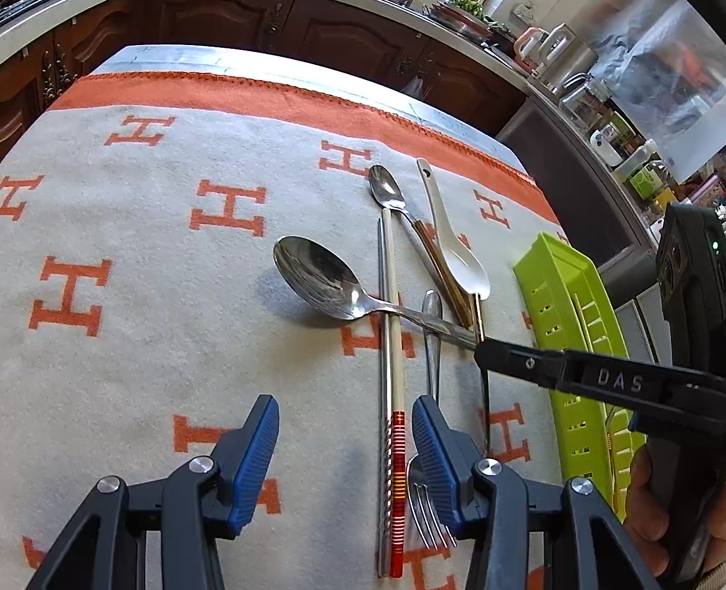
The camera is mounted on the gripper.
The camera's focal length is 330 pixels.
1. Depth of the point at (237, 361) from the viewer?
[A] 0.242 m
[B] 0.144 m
B
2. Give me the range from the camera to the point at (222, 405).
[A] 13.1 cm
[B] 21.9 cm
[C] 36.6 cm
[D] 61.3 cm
A
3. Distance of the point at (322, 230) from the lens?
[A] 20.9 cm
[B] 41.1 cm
A
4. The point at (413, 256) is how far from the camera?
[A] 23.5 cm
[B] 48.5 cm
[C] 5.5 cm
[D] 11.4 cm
A
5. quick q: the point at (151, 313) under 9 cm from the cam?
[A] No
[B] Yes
A
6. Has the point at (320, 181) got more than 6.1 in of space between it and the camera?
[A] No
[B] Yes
B
